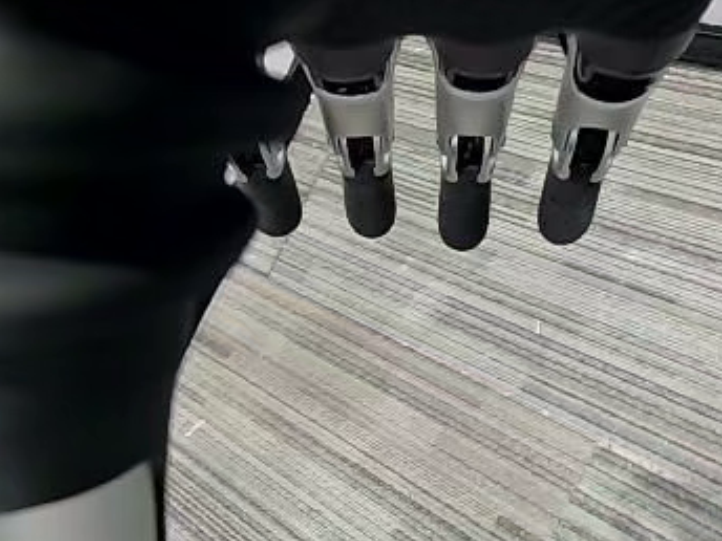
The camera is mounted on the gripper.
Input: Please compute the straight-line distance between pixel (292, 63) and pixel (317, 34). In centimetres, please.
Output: 0.6 centimeters
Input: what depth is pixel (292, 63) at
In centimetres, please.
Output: 9.4 centimeters
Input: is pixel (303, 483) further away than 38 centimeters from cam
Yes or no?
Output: Yes
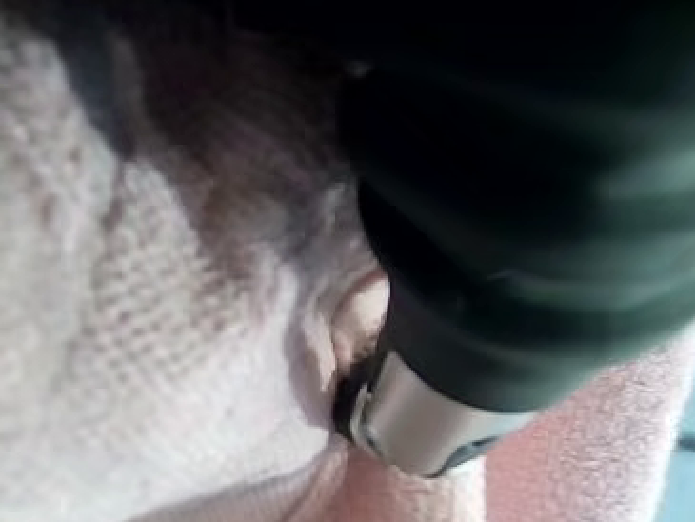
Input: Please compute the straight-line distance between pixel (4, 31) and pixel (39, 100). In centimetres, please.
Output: 0.9 centimeters
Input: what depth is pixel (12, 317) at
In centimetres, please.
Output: 7.8 centimeters
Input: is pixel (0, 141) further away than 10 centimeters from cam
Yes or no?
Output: No
